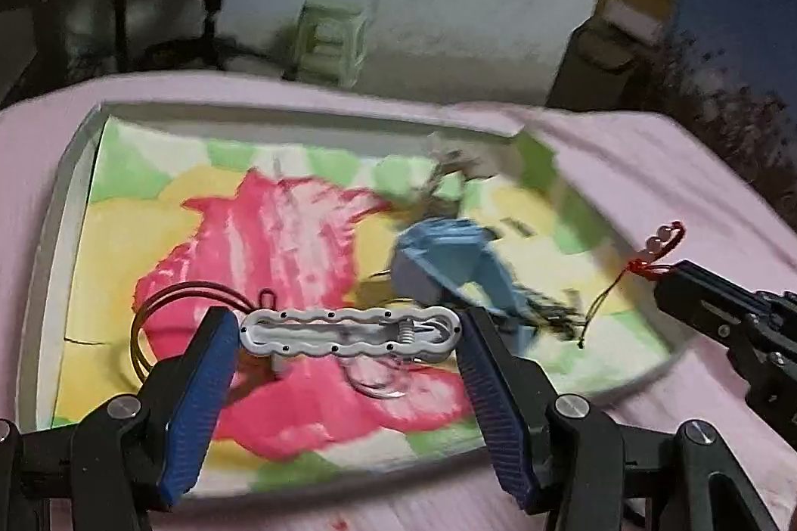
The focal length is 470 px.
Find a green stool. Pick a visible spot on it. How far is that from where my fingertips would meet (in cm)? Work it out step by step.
Where the fingertips would meet: at (346, 320), depth ≈ 13.1 cm
Green stool: at (331, 31), depth ≈ 173.8 cm
Ahead = object depth − fingertip depth = 173.8 − 13.1 = 160.7 cm
Right of the fingertips ≈ -6.2 cm
Down from the fingertips ≈ -68.7 cm
Total distance = √(ahead² + right² + down²) = √(160.7² + (-6.2)² + (-68.7)²) = 174.9 cm
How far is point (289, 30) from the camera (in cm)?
195.5
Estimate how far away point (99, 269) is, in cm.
20.3
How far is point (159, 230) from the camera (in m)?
0.24
